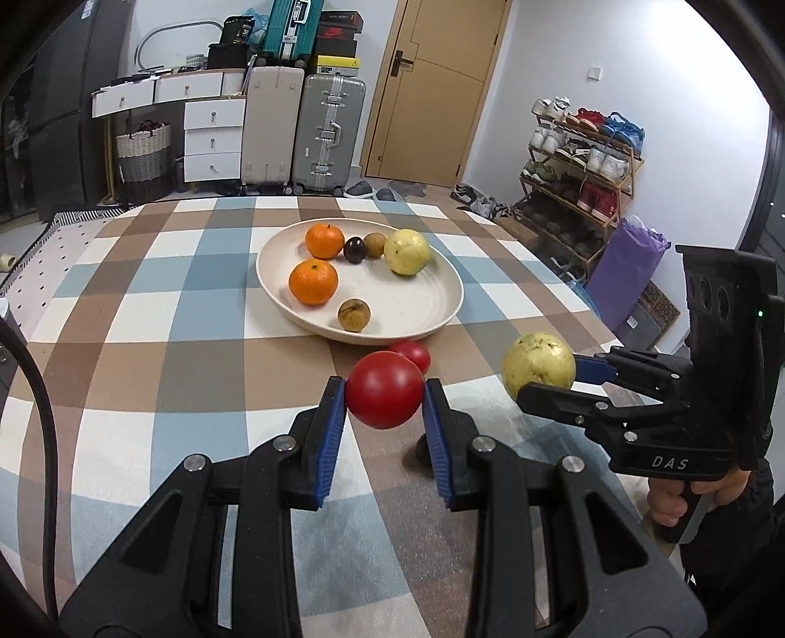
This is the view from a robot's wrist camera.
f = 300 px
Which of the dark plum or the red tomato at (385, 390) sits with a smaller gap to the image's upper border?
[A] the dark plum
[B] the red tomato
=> [A]
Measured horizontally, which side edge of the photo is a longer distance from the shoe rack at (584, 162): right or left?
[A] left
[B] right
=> [A]
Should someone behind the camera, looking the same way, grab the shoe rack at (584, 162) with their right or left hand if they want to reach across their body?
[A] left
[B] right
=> [A]
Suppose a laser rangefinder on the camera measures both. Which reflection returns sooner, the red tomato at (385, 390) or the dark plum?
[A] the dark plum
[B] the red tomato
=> [B]
